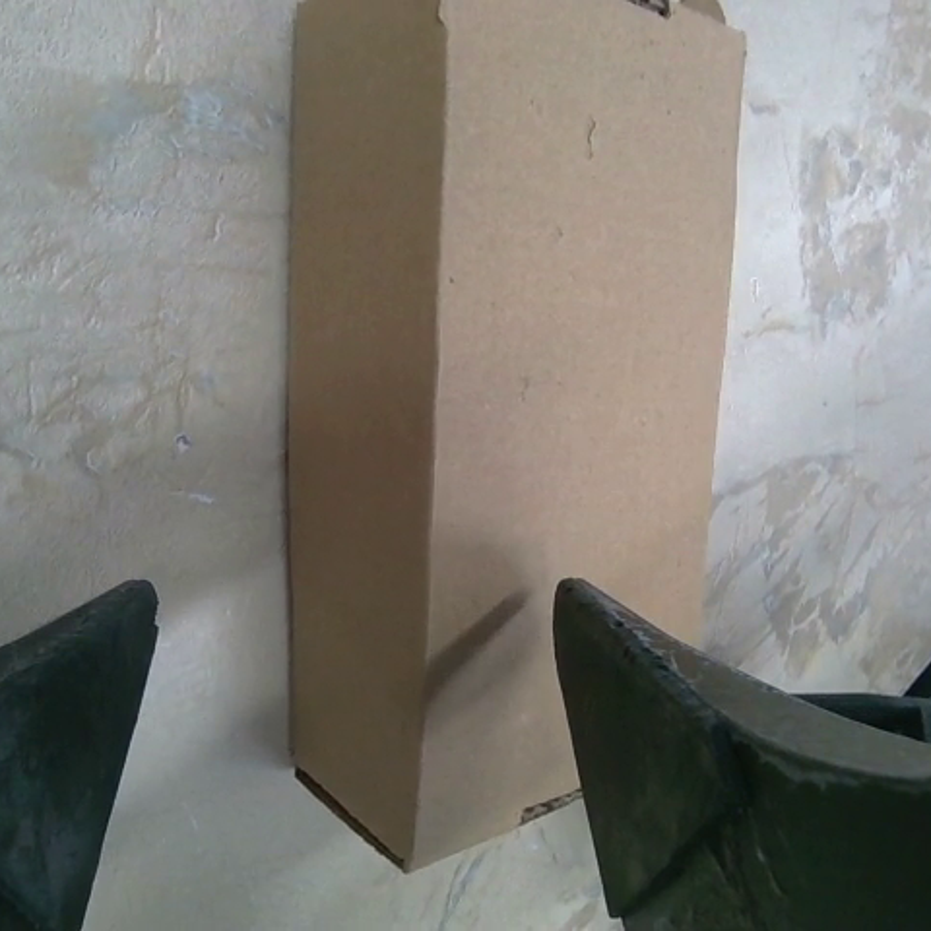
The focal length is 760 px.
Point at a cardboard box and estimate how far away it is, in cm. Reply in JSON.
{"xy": [513, 165], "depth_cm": 14.2}
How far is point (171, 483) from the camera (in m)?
0.166
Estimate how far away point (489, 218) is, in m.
0.140
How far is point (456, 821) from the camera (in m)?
0.156
